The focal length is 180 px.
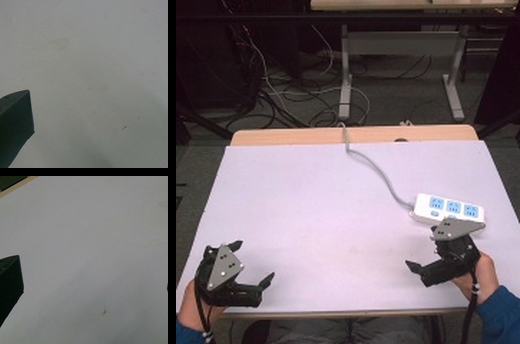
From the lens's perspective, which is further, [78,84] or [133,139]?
[78,84]

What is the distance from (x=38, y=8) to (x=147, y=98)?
8.37 inches

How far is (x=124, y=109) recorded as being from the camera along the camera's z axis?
188mm

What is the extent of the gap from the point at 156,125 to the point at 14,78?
166 mm

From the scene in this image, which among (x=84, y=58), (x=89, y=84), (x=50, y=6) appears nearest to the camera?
(x=89, y=84)

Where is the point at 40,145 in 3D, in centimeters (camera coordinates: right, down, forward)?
(-4.0, 5.8, 17.2)

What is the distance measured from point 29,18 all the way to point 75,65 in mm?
113

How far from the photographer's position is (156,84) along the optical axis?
7.96 inches

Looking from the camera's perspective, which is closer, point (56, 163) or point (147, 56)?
point (56, 163)

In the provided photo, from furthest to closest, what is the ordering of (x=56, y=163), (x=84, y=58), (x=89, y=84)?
(x=84, y=58), (x=89, y=84), (x=56, y=163)

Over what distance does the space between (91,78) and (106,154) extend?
0.086 m

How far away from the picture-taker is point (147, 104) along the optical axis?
0.189 m

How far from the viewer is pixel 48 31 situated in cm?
25.4

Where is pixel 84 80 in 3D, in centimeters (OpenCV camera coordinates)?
(0.2, -0.4, 20.9)

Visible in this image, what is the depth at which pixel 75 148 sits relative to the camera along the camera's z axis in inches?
6.66

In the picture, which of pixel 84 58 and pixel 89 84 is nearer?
pixel 89 84

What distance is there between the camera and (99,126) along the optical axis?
17.9 centimetres

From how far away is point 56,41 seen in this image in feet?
0.801

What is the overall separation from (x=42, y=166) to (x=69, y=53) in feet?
0.436

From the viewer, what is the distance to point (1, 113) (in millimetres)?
71

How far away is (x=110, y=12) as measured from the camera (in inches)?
10.78

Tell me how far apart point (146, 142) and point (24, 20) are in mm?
231

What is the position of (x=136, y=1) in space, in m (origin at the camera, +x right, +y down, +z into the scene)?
(0.087, -0.136, 0.287)
